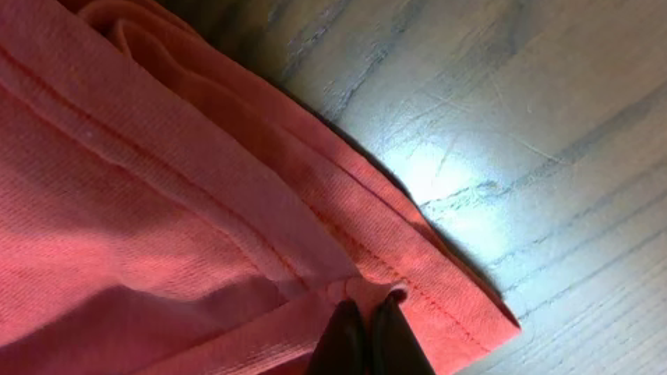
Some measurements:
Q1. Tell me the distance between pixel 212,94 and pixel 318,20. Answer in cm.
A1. ~2.9 cm

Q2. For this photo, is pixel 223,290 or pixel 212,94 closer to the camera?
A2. pixel 212,94

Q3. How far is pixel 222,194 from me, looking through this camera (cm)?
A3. ~10.9 cm

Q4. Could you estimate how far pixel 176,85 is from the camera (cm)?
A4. ~10.1 cm

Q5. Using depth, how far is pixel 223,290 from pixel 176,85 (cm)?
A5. ~5.9 cm

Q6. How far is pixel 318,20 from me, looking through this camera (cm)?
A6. ~9.9 cm

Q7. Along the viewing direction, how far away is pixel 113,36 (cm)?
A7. ~9.3 cm

